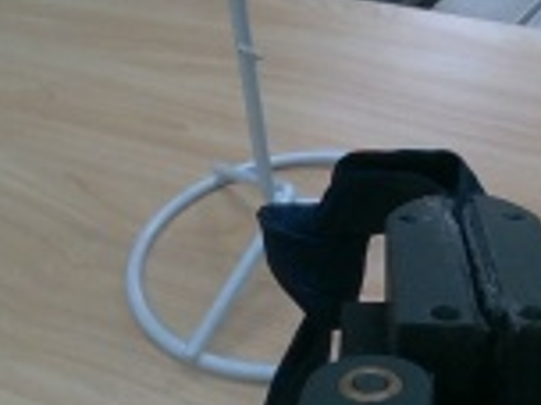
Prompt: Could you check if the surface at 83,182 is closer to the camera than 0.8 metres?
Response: Yes.

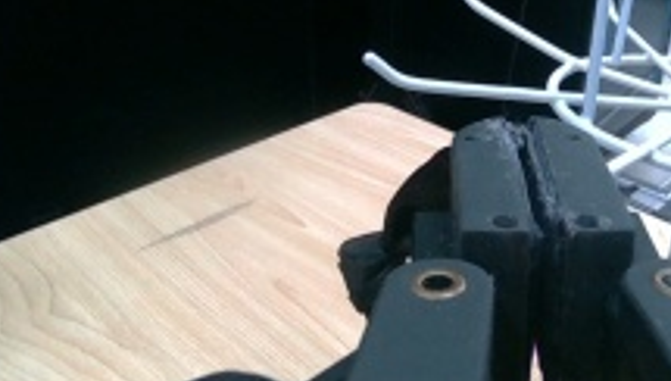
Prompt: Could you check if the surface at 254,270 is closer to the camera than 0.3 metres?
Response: No.

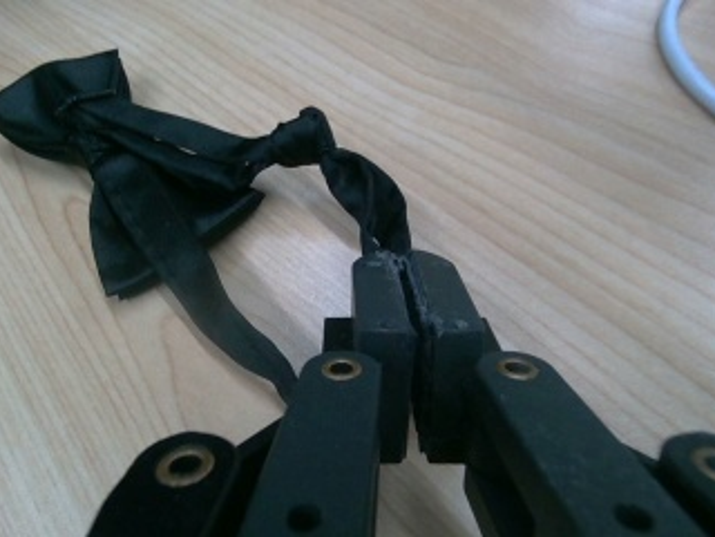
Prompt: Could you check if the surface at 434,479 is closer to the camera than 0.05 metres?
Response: No.

